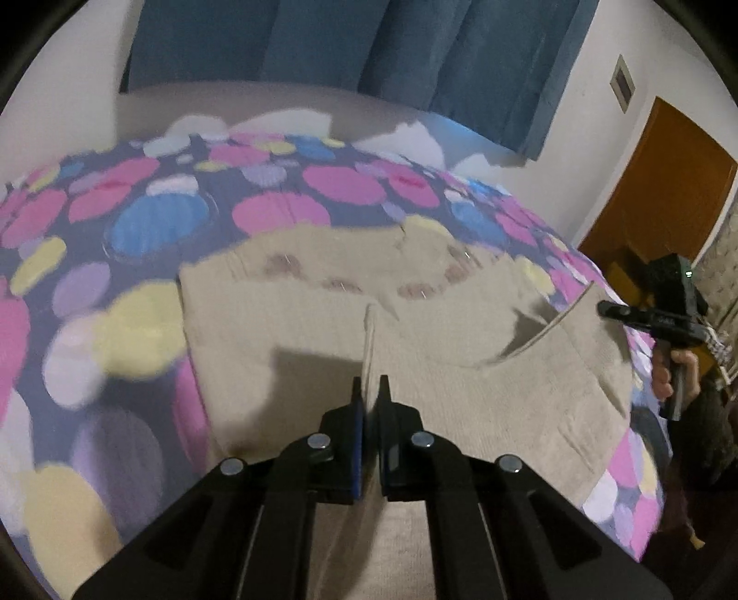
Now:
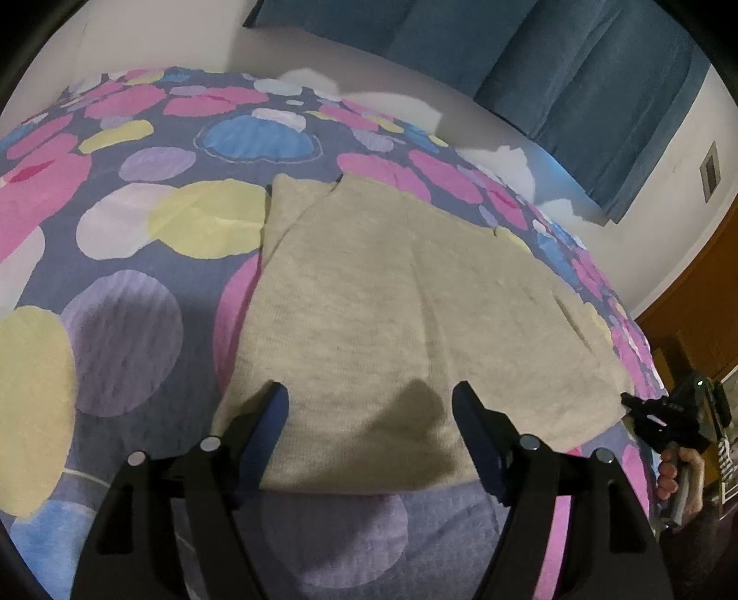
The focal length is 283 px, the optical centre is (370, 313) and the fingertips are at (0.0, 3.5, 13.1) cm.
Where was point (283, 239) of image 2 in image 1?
[202, 333]
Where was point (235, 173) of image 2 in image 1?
[146, 274]
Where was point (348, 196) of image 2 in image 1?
[247, 260]
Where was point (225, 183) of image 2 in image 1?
[141, 288]
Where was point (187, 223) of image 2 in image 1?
[123, 344]
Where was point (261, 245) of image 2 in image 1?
[188, 344]
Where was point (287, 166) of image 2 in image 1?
[188, 245]
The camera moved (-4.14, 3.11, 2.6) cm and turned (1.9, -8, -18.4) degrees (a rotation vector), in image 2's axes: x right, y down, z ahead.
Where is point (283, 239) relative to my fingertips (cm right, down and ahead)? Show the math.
Match in image 1: (202, 333)
Lens distortion: large, but it mostly cancels out here
Corrected for the turn = (202, 333) rotated by (-1.9, 8, 18.4) degrees = (252, 296)
Shift in y = 296 - 239 = 57 px
Pixels from centre = 296 - 313 = -17 px
Depth = (focal length * move down - pixels from centre * move ahead) / shift = (283 * 3.11 - (-17) * 2.6) / 57 = (880.13 - (-44.2)) / 57 = 924.33 / 57 = 16.2 cm
Right of the camera: about -5.3 cm
Down from the camera: about -4.5 cm
From the fingertips = (right, down, depth) - fingertips = (-5.3, -4.5, 16.2) - (0.0, 3.5, 13.1) = (-5.3, -8.0, 3.1) cm
Between the fingers? no
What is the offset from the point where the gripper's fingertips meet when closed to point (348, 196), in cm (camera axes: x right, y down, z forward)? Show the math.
Match in image 1: (247, 260)
Lens distortion: small
Corrected for the turn = (247, 260) rotated by (-1.9, 8, 18.4) degrees = (312, 244)
Shift in y = 244 - 196 = 48 px
Pixels from centre = 244 - 313 = -69 px
Depth = (focal length * move down - pixels from centre * move ahead) / shift = (283 * 3.11 - (-69) * 2.6) / 48 = (880.13 - (-179.4)) / 48 = 1059.53 / 48 = 22.1 cm
Right of the camera: about -1.8 cm
Down from the camera: about -9.8 cm
From the fingertips = (right, down, depth) - fingertips = (-1.8, -9.8, 22.1) - (0.0, 3.5, 13.1) = (-1.8, -13.3, 9.0) cm
Between the fingers? no
